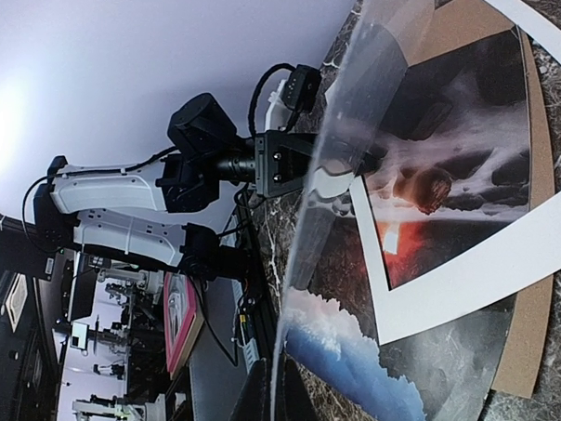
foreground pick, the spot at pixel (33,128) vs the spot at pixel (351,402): the spot at pixel (351,402)
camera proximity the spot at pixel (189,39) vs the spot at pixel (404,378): the spot at pixel (404,378)
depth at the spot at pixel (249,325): 565 mm
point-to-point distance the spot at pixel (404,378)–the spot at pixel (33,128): 792 mm
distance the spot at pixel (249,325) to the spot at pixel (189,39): 554 mm
